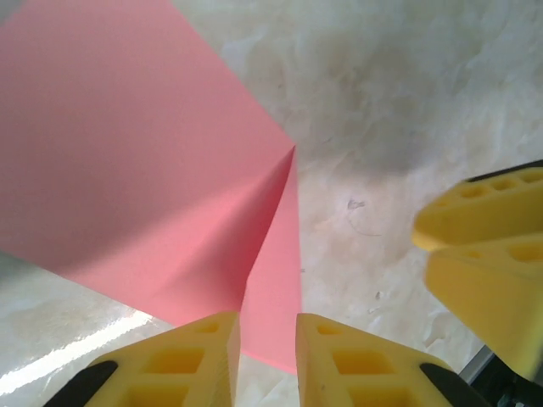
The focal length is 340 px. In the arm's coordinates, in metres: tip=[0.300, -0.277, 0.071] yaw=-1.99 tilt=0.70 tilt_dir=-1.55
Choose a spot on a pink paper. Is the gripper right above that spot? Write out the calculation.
Pink paper: at (148, 175)
Where the gripper would land: (184, 267)
Gap right in the image: about -0.013 m
Gap up in the image: about 0.039 m
Image right, in the arm's axes = (cos(yaw), sin(yaw)) = (cos(-1.99), sin(-1.99)) = (-0.407, -0.913)
Image up, in the arm's axes = (-sin(yaw), cos(yaw)) = (0.913, -0.407)
Move = gap right * image right + gap up * image up = -0.013 * (-0.407, -0.913) + 0.039 * (0.913, -0.407) = (0.041, -0.004) m
New position = tip + move = (0.300, -0.277) + (0.041, -0.004) = (0.341, -0.281) m
Distance to move = sqrt(0.041^2 + (-0.004)^2) = 0.041 m
Lined up (within 0.02 m)? 0.041 >= 0.02, so no
